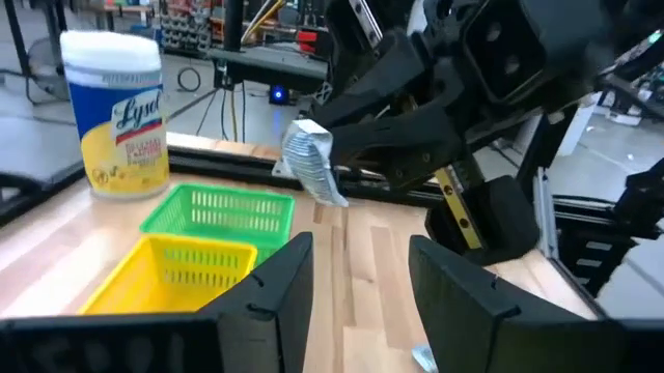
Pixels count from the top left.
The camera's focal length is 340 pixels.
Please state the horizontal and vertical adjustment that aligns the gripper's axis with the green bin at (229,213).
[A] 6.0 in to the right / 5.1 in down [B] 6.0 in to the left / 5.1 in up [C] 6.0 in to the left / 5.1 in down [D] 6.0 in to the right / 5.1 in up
C
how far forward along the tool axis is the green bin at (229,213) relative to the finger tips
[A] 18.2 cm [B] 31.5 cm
B
